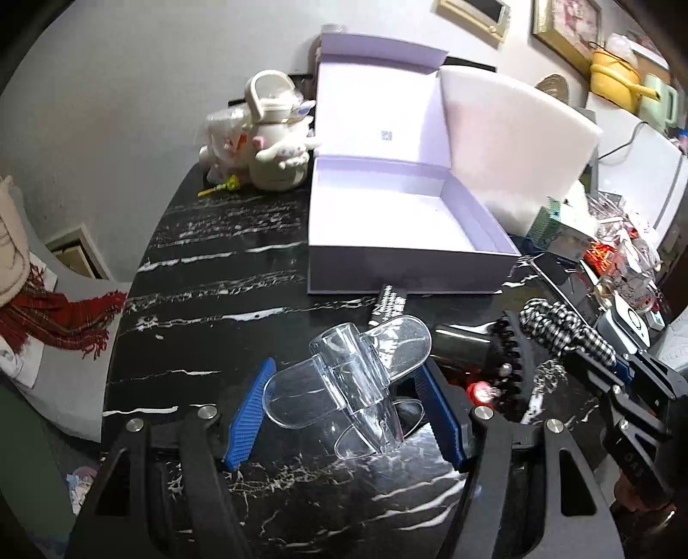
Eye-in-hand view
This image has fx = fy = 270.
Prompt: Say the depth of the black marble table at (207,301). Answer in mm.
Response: 239mm.

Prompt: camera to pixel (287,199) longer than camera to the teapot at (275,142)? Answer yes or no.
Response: Yes.

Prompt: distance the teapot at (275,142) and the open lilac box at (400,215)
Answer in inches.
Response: 8.1in.

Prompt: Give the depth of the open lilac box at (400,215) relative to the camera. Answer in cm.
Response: 36.2cm.

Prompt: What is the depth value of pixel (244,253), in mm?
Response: 291mm.

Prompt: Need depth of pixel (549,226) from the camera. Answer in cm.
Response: 30.5cm.

